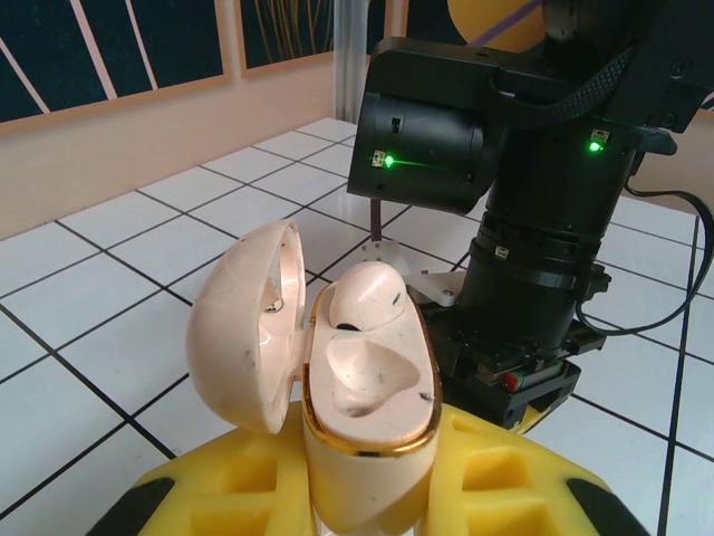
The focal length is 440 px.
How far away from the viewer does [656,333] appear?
0.38 m

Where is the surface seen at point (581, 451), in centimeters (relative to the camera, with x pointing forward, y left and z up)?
(28.2, -14.6, -11.7)

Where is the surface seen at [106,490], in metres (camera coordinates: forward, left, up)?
(0.252, 0.144, -0.127)

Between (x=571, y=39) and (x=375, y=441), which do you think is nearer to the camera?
(x=375, y=441)

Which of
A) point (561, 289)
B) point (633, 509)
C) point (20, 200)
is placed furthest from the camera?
point (20, 200)

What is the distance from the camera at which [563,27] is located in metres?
0.18

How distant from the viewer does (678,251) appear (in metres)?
0.48

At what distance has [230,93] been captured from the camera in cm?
63.0

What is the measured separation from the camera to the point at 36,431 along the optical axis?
281 millimetres

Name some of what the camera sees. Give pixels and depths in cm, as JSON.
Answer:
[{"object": "case", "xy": [368, 381], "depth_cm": 7.6}]

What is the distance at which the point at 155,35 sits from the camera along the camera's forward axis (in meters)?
0.51

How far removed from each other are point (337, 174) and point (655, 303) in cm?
40.4

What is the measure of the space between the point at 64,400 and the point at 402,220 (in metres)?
0.37

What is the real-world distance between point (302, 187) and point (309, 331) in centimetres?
51.5

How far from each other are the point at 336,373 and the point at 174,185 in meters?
0.56

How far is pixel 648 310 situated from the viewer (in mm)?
399

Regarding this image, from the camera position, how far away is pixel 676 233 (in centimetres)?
51.5

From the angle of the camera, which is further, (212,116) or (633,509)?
(212,116)
